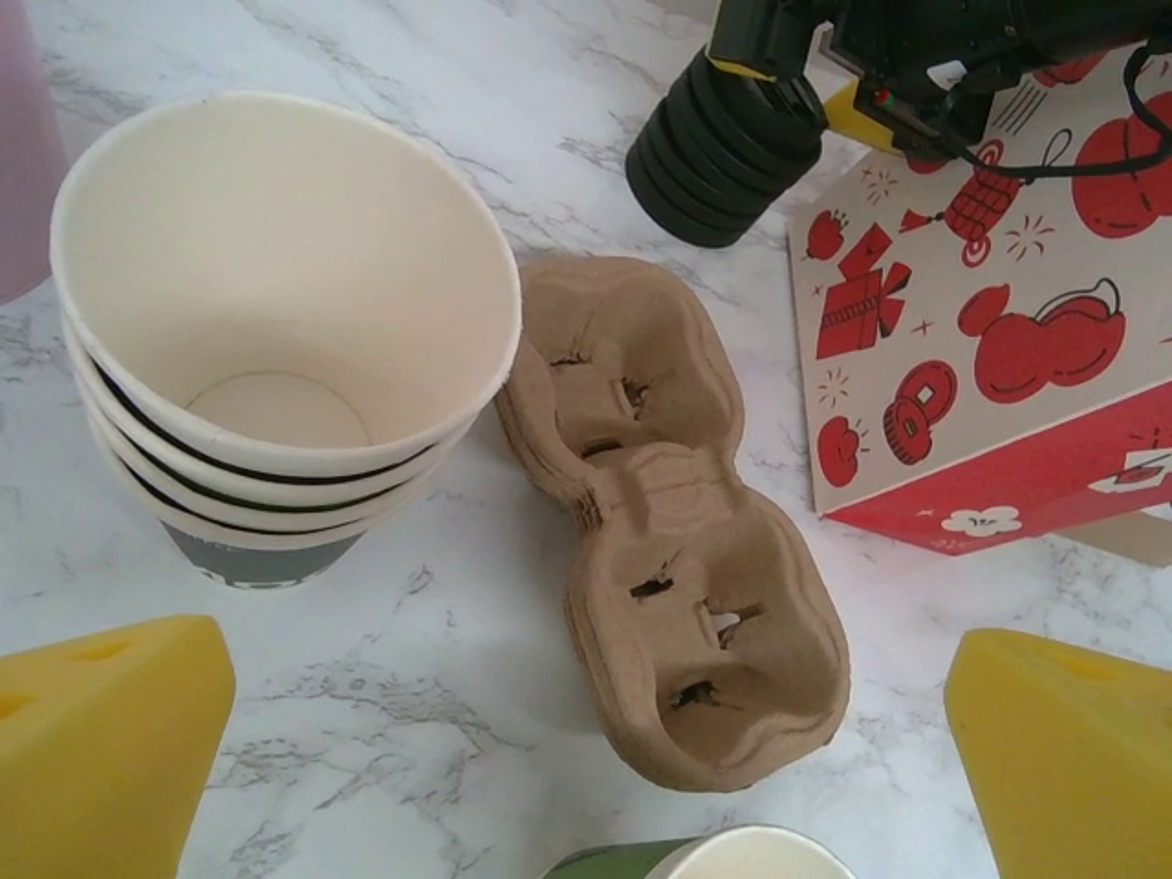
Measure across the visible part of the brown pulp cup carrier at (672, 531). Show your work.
Physical size ≈ 21.1 cm
Edges: (582, 259), (756, 781)
Size in pixels = sqrt((756 - 582)^2 + (781 - 259)^2) = 550 px
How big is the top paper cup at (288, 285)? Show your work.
Physical size ≈ 8.4 cm
Edges: (59, 285), (519, 285)
Size in pixels = 519 - 59 = 460 px
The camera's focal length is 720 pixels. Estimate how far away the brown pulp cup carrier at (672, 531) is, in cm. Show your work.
Depth = focal length * physical size / size in pixels = 720 * 21.1 / 550 = 27.6 cm
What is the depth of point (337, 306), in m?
0.199
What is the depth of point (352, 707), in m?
0.257
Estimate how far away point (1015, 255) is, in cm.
30.7
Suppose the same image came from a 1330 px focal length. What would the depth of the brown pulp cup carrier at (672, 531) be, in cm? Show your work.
Depth = focal length * physical size / size in pixels = 1330 * 21.1 / 550 = 51.0 cm
